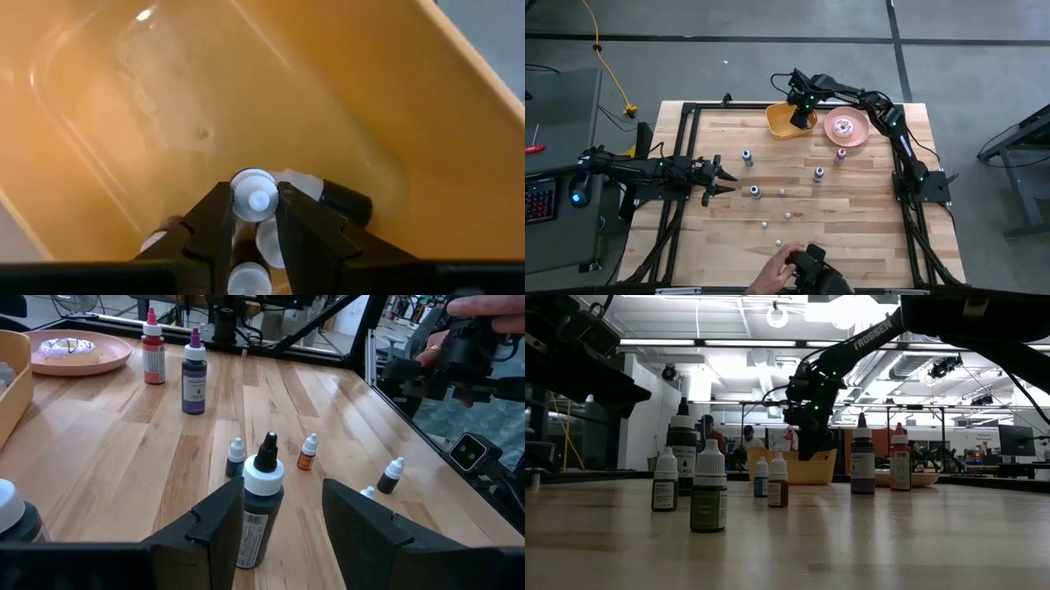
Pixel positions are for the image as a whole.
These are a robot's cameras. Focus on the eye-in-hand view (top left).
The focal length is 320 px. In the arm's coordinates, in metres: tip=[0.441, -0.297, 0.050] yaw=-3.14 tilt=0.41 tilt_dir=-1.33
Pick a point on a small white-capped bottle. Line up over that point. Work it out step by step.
Small white-capped bottle: at (252, 198)
Where the gripper would land: (256, 193)
Gap right in the picture ≈ -0.001 m
Gap up in the picture ≈ -0.001 m
Picture right, in the arm's axes = (cos(yaw), sin(yaw)) = (cos(-3.14), sin(-3.14)) = (-1.000, -0.002)
Picture up, in the arm's axes = (-sin(yaw), cos(yaw)) = (0.002, -1.000)
Move = gap right × picture right + gap up × picture up = -0.001 × (-1.000, -0.002) + (-0.001) × (0.002, -1.000) = (0.001, 0.001) m
Goal = tip + move = (0.441, -0.297) + (0.001, 0.001) = (0.442, -0.296) m
Length of the move = √(0.001² + 0.001²) = 0.001 m
Lined up to begin with (within 0.02 m)? 0.001 < 0.02, so yes
